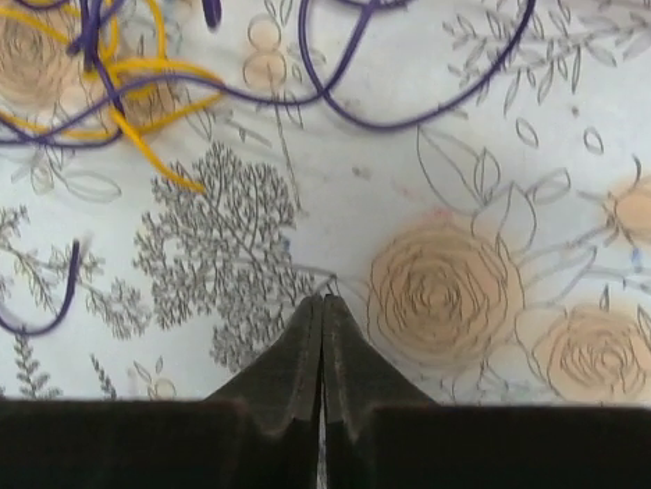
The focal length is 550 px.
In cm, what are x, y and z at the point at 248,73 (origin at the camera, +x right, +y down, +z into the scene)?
(-2.1, -4.7, 15.1)

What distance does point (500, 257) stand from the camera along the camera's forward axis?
14.0 cm

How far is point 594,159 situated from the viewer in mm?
131

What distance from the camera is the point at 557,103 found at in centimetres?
13.1

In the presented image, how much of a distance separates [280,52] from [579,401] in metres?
0.12

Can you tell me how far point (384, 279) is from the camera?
0.487 feet

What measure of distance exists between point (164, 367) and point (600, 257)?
0.13 m

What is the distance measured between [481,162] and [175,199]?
0.288 feet

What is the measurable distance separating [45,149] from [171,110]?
0.05 meters

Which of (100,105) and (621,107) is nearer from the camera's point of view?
(621,107)

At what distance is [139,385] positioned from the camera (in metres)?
0.17

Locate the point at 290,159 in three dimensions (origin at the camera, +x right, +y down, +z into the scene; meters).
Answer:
(-0.010, -0.023, 0.151)

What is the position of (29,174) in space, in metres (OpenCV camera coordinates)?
(-0.095, -0.022, 0.175)

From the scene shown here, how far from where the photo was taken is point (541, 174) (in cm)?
13.4

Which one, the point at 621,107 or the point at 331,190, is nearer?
the point at 621,107

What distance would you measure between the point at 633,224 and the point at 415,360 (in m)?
0.06

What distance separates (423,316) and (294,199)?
48mm

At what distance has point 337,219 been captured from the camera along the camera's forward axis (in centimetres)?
15.0

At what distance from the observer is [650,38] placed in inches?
4.89

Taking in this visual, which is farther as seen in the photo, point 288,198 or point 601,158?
point 288,198

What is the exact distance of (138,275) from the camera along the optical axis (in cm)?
16.9
